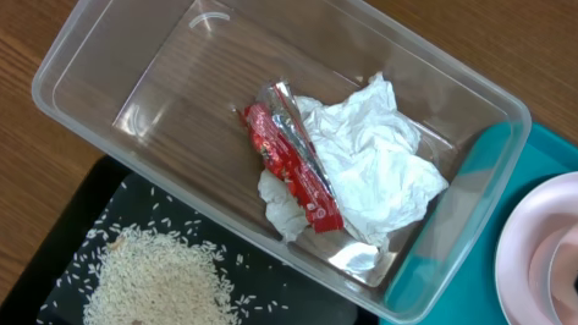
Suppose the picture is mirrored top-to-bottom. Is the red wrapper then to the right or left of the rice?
Right.
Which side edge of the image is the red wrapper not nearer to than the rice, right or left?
Left.
